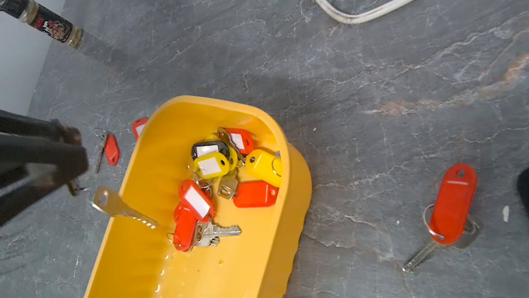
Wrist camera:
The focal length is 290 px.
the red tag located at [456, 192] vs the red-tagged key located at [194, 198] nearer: red tag
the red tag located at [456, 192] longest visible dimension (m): 0.049
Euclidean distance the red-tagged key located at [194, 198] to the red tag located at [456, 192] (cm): 22.2
